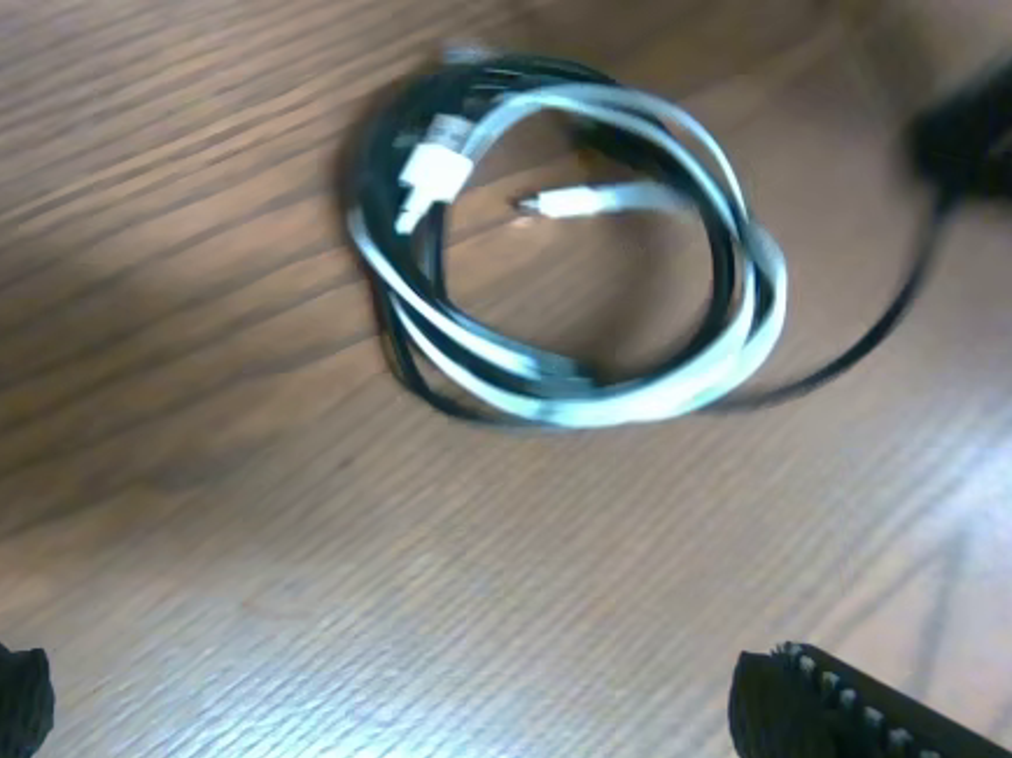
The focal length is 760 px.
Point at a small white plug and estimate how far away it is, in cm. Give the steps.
Position in the image: (434, 171)
Endpoints: (408, 161), (457, 193)
Apparent size = √((457 - 408)² + (193 - 161)²) = 59 px
Physical size ≈ 1.9 cm
Distance from the camera = focal length · physical size / apparent size = 760 · 1.9 / 59 = 24.5 cm
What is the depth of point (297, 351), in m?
0.223
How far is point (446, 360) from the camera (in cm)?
23.3
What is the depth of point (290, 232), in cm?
23.1
